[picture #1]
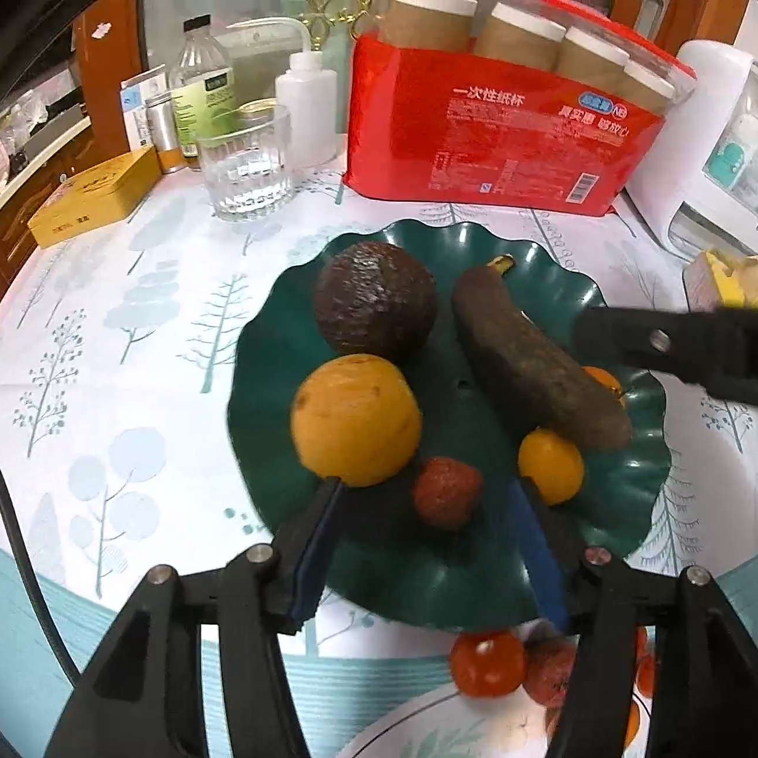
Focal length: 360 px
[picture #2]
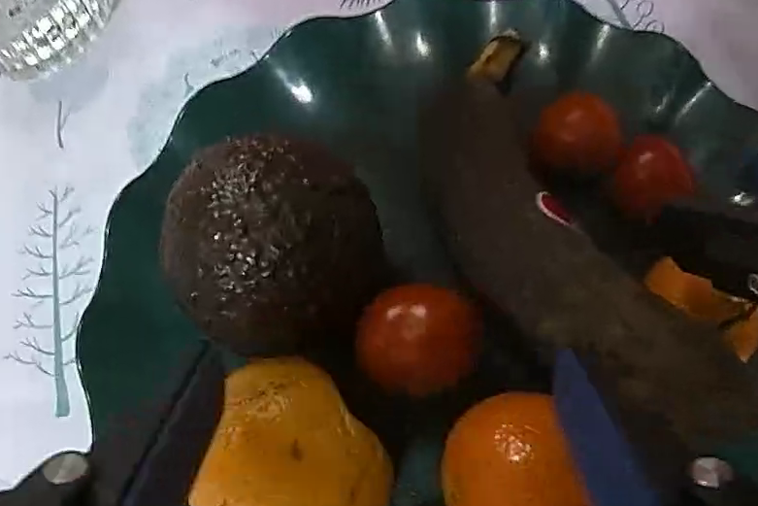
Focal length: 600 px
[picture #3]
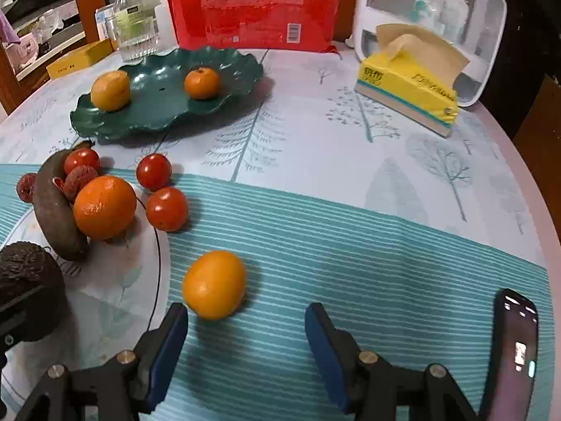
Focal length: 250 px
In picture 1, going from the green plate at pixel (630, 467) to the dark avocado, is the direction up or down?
Up.
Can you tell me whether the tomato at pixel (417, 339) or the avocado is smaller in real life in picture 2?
The tomato.
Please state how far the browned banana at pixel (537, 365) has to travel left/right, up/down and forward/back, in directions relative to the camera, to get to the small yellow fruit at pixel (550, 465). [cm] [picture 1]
Right: 0.6 cm / down: 4.4 cm / back: 0.1 cm.
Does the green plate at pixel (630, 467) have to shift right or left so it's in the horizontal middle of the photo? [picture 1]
Left.
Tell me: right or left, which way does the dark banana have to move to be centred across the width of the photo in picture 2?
Left.
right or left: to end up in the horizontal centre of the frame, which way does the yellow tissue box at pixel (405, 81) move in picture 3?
Left.
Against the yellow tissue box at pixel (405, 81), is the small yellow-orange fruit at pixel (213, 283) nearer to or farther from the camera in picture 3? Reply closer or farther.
Closer.
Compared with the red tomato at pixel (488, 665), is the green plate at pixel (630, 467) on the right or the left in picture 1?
Right.
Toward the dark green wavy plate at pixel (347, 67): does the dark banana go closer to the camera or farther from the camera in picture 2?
Farther.
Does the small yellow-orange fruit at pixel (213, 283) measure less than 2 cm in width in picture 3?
No.
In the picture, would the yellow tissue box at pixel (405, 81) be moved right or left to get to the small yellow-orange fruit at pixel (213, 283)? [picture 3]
Left.
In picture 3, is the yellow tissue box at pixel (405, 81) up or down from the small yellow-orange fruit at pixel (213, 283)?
Up.
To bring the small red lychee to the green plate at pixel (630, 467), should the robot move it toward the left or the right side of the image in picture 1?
Right.
